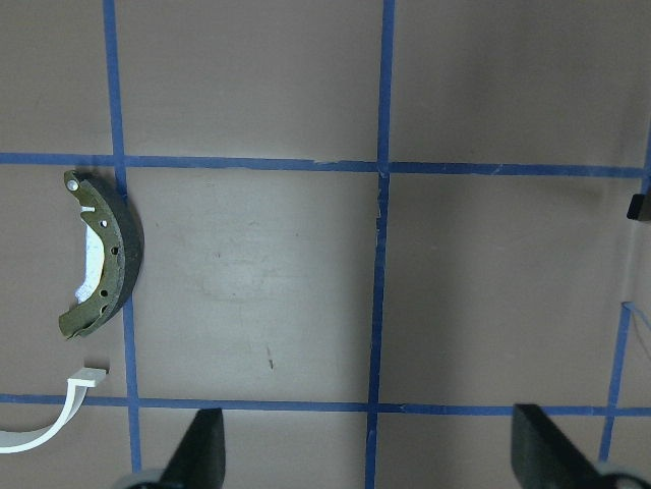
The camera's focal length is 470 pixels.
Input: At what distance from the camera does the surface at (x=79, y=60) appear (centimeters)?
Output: 40.8 centimetres
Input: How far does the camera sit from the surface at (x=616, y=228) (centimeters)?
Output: 43.8 centimetres
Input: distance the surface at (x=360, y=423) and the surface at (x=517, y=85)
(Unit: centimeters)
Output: 35.2 centimetres
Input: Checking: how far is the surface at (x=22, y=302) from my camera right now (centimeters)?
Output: 45.2 centimetres
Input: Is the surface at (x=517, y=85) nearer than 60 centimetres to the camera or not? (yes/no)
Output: Yes
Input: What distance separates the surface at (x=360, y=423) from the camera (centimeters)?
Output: 47.7 centimetres
